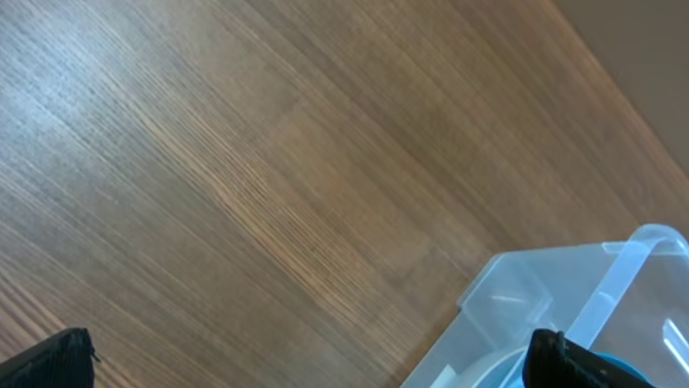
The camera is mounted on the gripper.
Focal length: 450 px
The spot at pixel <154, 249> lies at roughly 29.6 centimeters from the camera.
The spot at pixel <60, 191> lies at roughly 27.6 centimeters from the camera.
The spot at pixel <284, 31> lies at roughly 34.6 centimeters from the camera.
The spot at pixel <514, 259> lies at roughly 38.5 centimeters from the camera.
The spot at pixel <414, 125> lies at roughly 38.6 centimeters from the camera.
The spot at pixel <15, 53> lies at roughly 27.2 centimeters from the camera.
